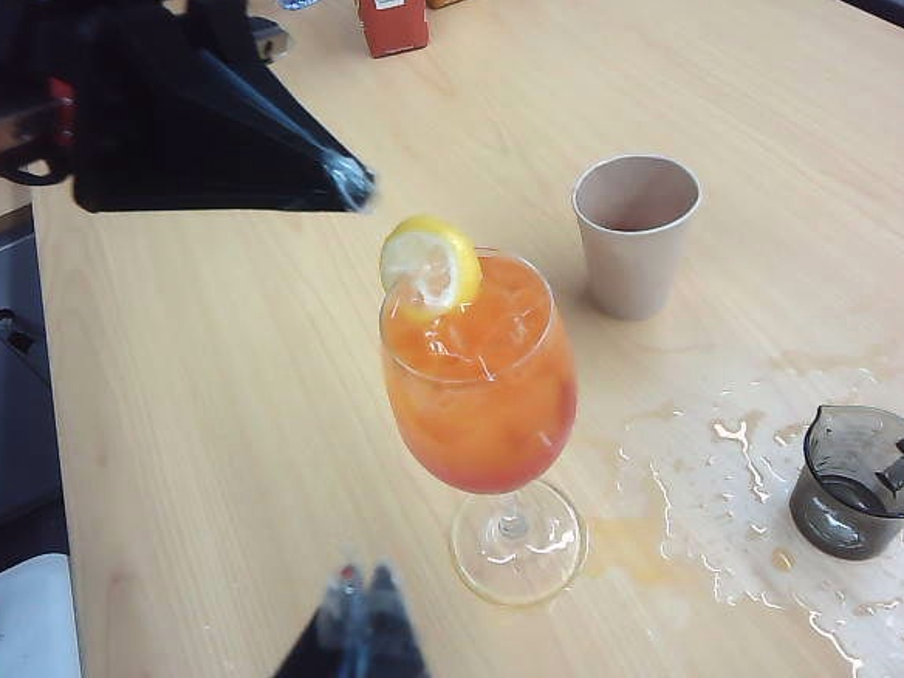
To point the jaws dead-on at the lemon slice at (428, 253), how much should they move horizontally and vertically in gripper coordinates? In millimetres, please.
3 mm right and 43 mm down
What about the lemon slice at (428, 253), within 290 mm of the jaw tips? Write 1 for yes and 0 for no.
1
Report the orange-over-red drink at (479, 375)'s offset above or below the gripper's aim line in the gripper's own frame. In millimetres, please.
64 mm down
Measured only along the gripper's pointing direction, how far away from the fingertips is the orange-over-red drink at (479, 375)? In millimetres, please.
130 mm
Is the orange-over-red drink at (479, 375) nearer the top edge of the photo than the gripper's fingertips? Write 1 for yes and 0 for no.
1
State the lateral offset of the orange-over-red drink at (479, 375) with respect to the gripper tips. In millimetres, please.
21 mm right
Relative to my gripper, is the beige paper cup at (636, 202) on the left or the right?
right
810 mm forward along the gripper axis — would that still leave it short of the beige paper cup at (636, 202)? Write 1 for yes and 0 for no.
0
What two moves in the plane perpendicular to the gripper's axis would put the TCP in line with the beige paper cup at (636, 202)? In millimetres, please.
137 mm right and 108 mm down
